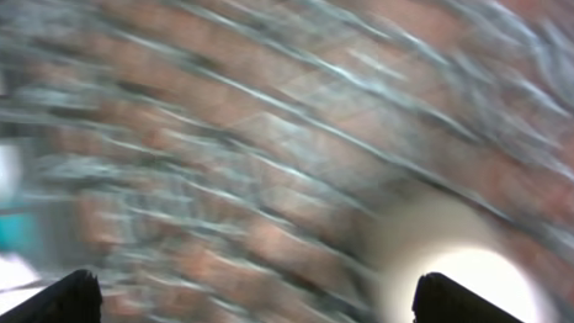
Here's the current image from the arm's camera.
From the lens, the spot at (79, 253) is about 12.3 inches away.
The photo places the spot at (299, 289) at a depth of 11.5 inches.
From the lens, the spot at (540, 275) is about 10.6 inches away.
